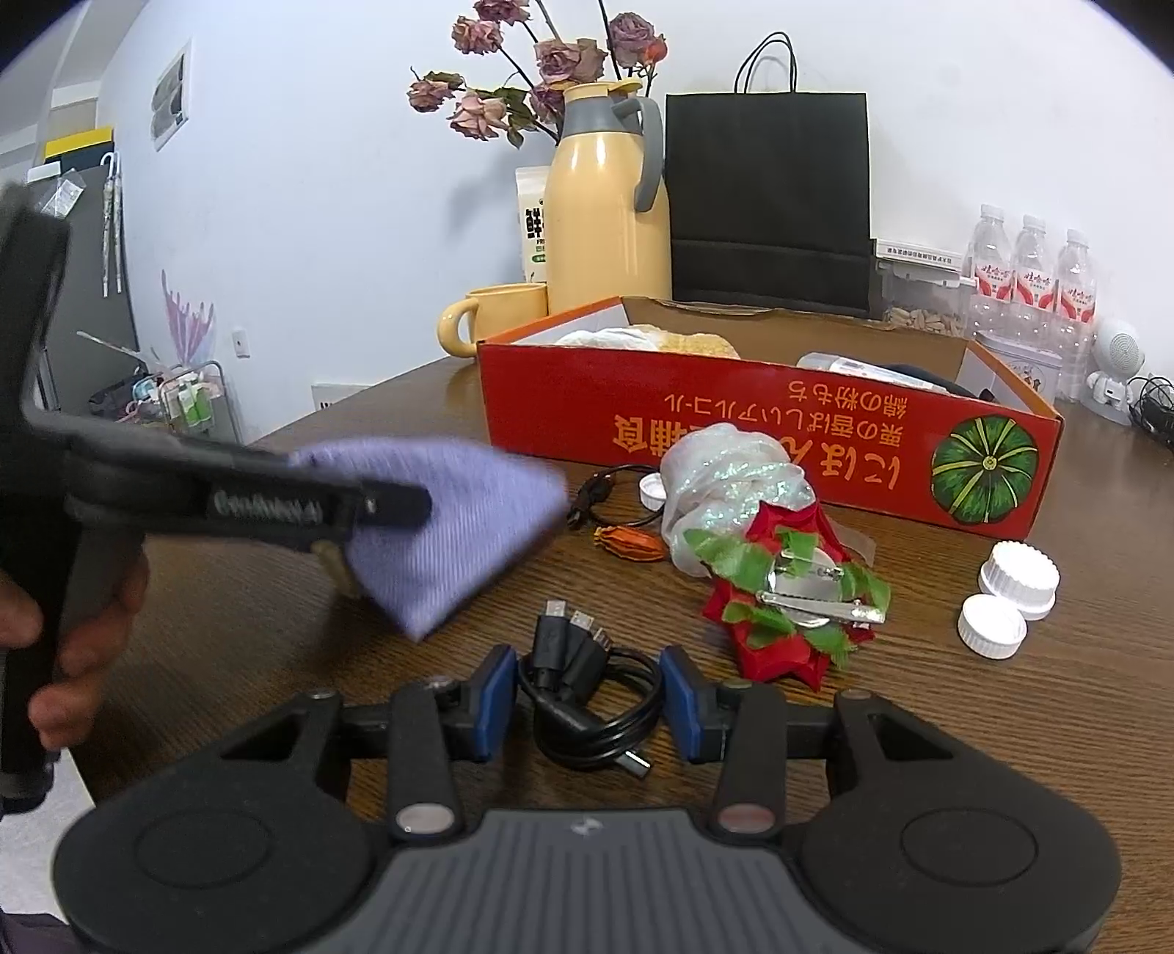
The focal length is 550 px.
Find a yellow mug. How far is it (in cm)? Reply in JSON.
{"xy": [495, 310], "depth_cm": 56.0}
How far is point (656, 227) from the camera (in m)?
0.501
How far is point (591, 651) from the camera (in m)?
0.146
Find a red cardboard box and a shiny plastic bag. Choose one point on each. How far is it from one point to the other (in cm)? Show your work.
Red cardboard box: at (886, 448), depth ≈ 23.4 cm
Shiny plastic bag: at (715, 472), depth ≈ 19.9 cm
Difference in the image plane ≈ 9.9 cm
Depth difference = 23.4 − 19.9 = 3.5 cm
Total distance = √(difference in the image plane² + depth difference²) = √(9.9² + 3.5²) = 10.5 cm
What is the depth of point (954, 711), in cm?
14.5
